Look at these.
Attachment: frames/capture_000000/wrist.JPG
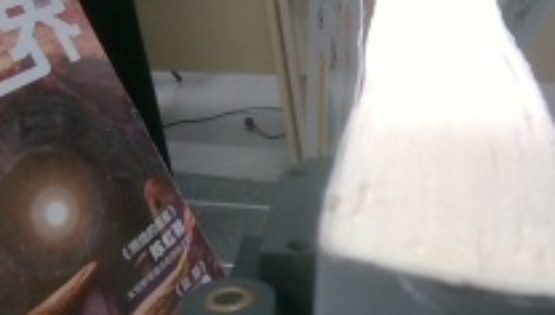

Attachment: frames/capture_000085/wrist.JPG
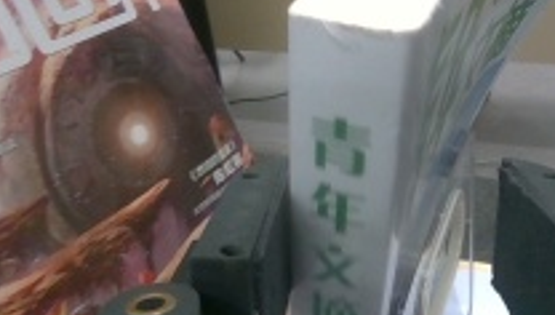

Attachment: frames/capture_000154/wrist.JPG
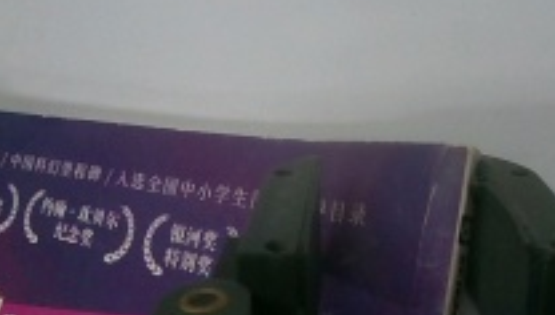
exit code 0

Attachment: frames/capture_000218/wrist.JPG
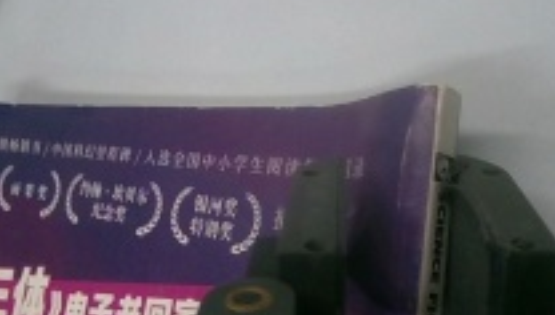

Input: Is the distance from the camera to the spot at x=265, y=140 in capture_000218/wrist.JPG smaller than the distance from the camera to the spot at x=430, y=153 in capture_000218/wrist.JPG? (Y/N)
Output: N
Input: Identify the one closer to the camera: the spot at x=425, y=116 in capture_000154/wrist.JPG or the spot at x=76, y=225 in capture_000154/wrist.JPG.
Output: the spot at x=425, y=116 in capture_000154/wrist.JPG
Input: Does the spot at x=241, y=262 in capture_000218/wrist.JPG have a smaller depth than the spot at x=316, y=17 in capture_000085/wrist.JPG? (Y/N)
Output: N
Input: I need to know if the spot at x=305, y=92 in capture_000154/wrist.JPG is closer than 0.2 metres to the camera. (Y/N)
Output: Y
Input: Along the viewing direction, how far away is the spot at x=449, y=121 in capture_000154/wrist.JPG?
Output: 0.1 metres
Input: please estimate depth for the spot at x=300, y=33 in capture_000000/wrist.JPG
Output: 1.6 metres
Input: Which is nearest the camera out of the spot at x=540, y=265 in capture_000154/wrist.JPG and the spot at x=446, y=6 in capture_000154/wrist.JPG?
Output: the spot at x=540, y=265 in capture_000154/wrist.JPG
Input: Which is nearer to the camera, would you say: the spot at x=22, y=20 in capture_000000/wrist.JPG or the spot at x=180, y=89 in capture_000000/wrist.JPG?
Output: the spot at x=22, y=20 in capture_000000/wrist.JPG
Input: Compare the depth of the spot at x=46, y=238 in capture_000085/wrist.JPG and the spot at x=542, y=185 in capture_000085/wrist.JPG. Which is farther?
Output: the spot at x=46, y=238 in capture_000085/wrist.JPG
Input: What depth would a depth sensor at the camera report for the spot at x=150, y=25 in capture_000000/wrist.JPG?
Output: 1.7 metres
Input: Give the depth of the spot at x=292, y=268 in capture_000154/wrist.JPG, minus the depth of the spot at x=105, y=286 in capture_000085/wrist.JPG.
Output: -0.2 metres
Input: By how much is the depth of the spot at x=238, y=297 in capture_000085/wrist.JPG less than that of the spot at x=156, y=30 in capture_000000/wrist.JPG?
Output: 1.7 metres
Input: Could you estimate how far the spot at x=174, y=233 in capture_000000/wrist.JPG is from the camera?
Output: 0.3 metres
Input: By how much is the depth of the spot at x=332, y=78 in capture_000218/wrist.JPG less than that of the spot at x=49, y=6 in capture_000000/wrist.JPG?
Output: 0.1 metres
